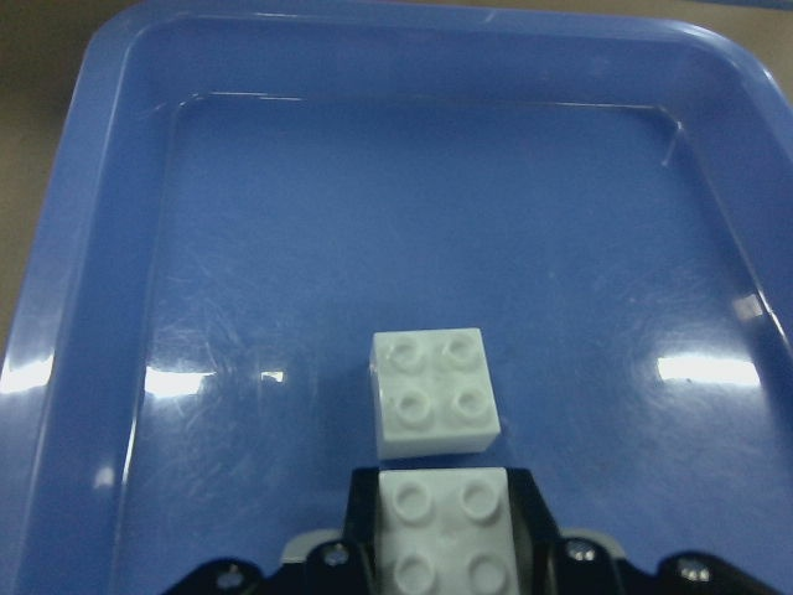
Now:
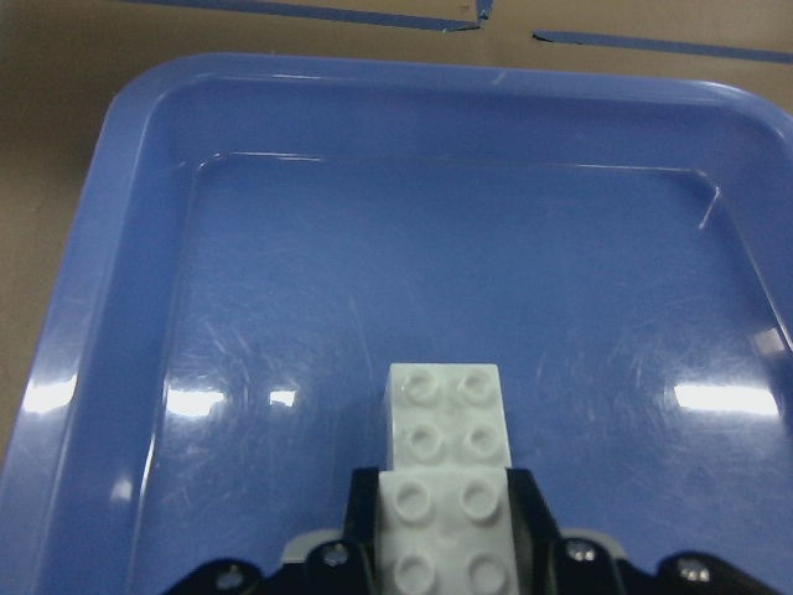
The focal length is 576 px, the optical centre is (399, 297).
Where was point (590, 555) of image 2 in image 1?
on the gripper
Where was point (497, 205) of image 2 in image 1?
[473, 142]
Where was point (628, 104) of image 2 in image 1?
[598, 42]
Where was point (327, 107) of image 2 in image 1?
[306, 44]
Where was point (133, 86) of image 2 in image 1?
[113, 21]
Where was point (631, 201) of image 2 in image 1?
[602, 139]
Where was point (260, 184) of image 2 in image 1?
[241, 122]
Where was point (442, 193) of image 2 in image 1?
[420, 131]
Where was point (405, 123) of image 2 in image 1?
[382, 61]
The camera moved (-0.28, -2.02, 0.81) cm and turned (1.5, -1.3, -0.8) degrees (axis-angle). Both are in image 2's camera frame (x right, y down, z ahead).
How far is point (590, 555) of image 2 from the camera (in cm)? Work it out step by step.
Same point in image 1: it moves with the camera, so can't triangulate
Depth by eye ≈ 11.1 cm
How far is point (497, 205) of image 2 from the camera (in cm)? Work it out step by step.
Same point in image 1: (473, 142)
Lens distortion: small
Without the rotation = (473, 142) rotated by (-1.5, 1.3, 0.8) degrees = (488, 159)
Disparity in y = 159 − 205 = -46 px
Pixels from centre = 159 − 297 = -138 px
Depth = (focal length × move down − pixels from centre × move ahead) ÷ disparity = (576 × (-2.02) − (-138) × 0.81) ÷ (-46) = (-1163.52 − (-111.78)) ÷ (-46) = -1051.74 ÷ (-46) = 22.9 cm
